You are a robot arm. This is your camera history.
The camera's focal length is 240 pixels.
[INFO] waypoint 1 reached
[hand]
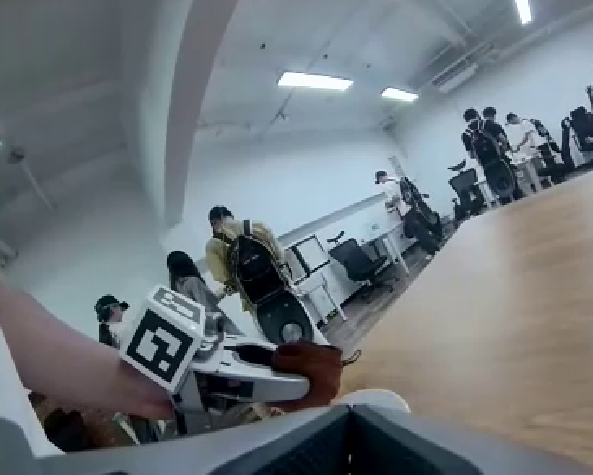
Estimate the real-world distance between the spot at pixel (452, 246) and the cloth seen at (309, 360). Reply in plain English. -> The straight-line distance between the spot at pixel (452, 246) and the cloth seen at (309, 360) is 62.8 centimeters.
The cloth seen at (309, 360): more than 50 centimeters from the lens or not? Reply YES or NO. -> NO.
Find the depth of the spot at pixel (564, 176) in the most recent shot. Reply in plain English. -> Relative to the camera, the spot at pixel (564, 176) in the most recent shot sits at a depth of 249.2 centimeters.
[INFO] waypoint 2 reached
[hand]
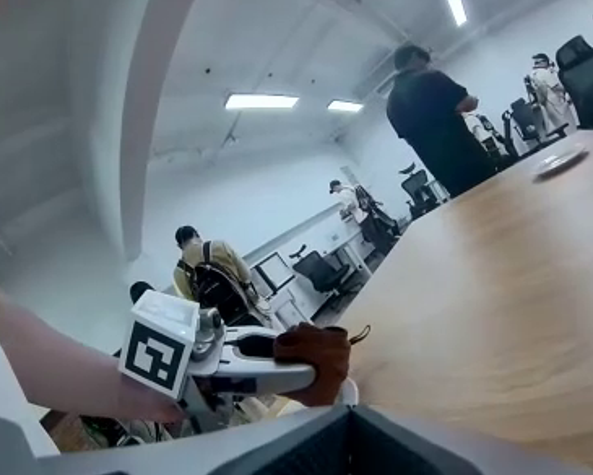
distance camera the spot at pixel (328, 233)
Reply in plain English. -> From the viewpoint of this photo, the spot at pixel (328, 233) is 455.8 centimeters away.
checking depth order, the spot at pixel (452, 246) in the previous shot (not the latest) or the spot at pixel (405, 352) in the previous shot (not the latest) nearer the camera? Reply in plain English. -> From the camera's viewpoint, the closer of the spot at pixel (452, 246) in the previous shot (not the latest) and the spot at pixel (405, 352) in the previous shot (not the latest) is the spot at pixel (405, 352) in the previous shot (not the latest).
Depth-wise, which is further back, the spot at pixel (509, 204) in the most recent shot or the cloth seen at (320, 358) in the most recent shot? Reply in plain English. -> Looking at the spot at pixel (509, 204) in the most recent shot and the cloth seen at (320, 358) in the most recent shot, the one further back is the spot at pixel (509, 204) in the most recent shot.
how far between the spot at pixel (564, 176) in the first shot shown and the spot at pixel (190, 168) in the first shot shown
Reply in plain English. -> The distance of the spot at pixel (564, 176) in the first shot shown from the spot at pixel (190, 168) in the first shot shown is about 549.1 centimeters.
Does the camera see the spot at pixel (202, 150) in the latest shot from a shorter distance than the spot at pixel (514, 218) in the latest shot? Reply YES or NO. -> NO.
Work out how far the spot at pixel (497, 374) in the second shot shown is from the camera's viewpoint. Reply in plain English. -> The scene depth at the spot at pixel (497, 374) in the second shot shown is 13.0 centimeters.
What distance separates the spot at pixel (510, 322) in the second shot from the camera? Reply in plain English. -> The estimated depth of the spot at pixel (510, 322) in the second shot from the camera is 16.6 centimeters.
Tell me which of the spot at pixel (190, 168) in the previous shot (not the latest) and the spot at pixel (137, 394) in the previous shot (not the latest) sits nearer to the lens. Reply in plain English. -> Between the spot at pixel (190, 168) in the previous shot (not the latest) and the spot at pixel (137, 394) in the previous shot (not the latest), the lens is nearest to the spot at pixel (137, 394) in the previous shot (not the latest).
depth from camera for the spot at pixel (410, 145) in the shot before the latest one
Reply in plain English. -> Seen from the camera, the spot at pixel (410, 145) in the shot before the latest one lies at a depth of 545.9 centimeters.
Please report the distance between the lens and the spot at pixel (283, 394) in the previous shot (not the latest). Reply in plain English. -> The scene depth at the spot at pixel (283, 394) in the previous shot (not the latest) is 22.0 centimeters.
